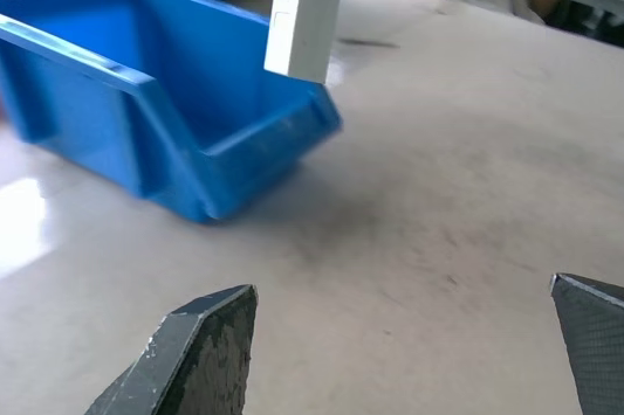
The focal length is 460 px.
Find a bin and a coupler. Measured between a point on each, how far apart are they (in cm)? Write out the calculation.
Bin: pixel (139, 122), depth ≈ 18.4 cm
Coupler: pixel (303, 34), depth ≈ 18.9 cm
Difference in the image plane ≈ 7.5 cm
Depth difference = 18.9 − 18.4 = 0.5 cm
Straight-line distance = √(difference in the image plane² + depth difference²) = √(7.5² + 0.5²) = 7.5 cm
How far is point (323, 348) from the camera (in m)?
0.175
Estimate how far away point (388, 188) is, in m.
0.262
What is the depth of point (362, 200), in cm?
25.0
